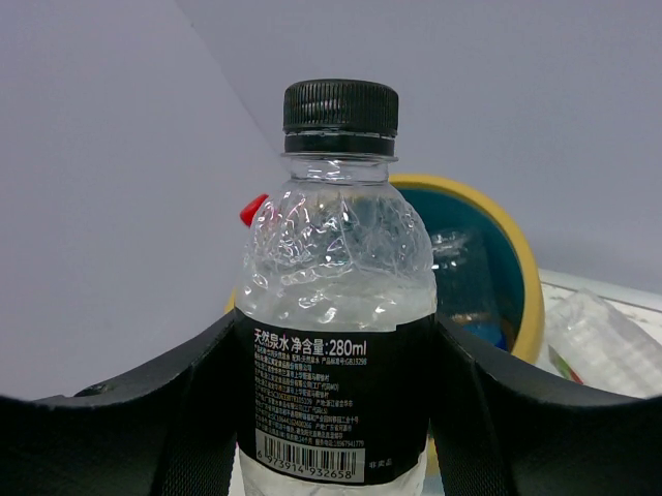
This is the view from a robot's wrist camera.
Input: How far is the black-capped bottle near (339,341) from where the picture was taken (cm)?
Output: 9.4 cm
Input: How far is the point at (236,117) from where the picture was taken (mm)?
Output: 639 mm
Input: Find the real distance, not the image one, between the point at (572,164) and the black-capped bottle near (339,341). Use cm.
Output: 41.0 cm
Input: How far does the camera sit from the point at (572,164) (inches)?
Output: 16.1 in
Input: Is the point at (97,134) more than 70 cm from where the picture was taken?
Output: nope
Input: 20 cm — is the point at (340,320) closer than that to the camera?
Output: yep
